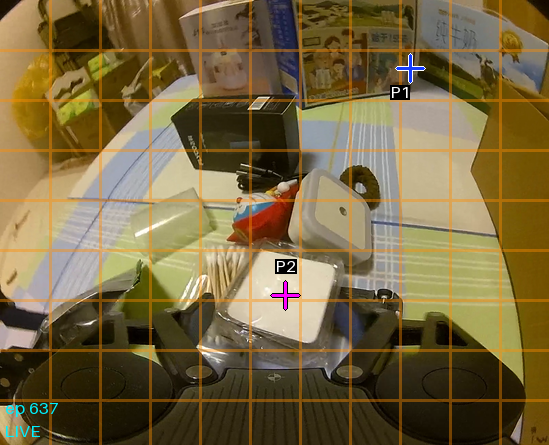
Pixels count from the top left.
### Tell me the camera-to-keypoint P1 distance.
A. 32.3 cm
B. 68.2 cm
A

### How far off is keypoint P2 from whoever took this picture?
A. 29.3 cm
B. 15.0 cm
B

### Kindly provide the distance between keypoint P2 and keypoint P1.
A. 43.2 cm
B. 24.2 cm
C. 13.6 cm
A

